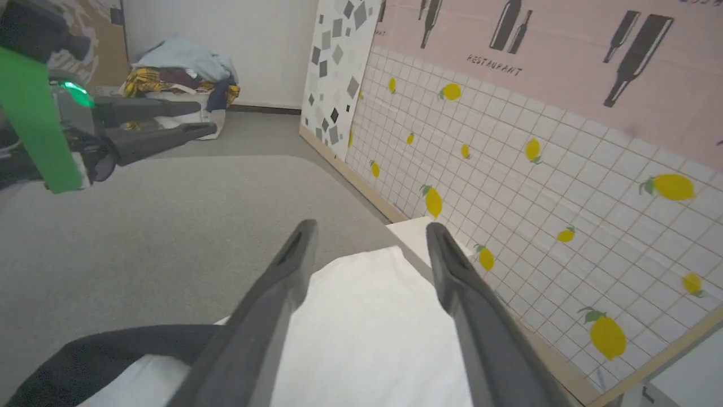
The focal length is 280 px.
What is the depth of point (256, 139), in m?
1.698
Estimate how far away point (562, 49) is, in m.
0.661
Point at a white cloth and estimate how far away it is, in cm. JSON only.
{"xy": [373, 354], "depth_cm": 27.5}
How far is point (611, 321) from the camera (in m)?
0.641
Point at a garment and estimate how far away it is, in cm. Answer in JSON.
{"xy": [174, 52], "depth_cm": 140.9}
